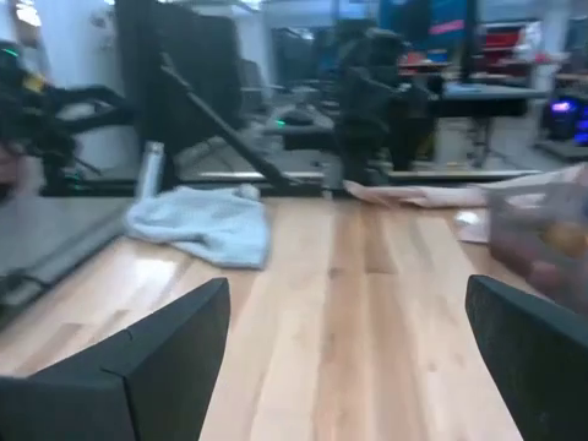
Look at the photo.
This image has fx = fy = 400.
<question>Please verify whether the lens is less than 74 cm from point x=290, y=241. Yes or no?</question>
<answer>yes</answer>
<question>Depth reading at point x=87, y=419?</question>
<answer>5.1 cm</answer>
<question>Guess how far point x=486, y=391 is from the lens.</question>
<answer>29.9 cm</answer>
